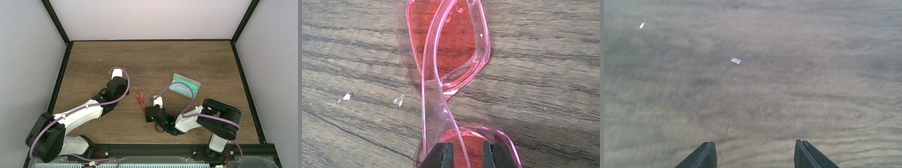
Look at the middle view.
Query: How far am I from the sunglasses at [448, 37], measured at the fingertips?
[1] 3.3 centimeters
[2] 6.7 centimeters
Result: [2]
